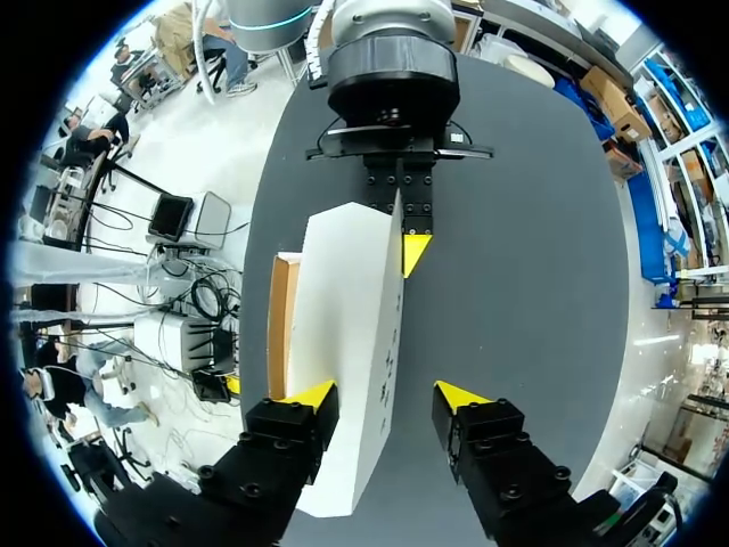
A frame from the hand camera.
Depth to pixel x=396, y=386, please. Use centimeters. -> 28.3
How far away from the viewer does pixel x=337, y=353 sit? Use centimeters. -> 13.3
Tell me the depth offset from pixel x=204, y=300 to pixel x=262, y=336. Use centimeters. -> -62.5
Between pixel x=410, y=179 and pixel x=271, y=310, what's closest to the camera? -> pixel x=410, y=179
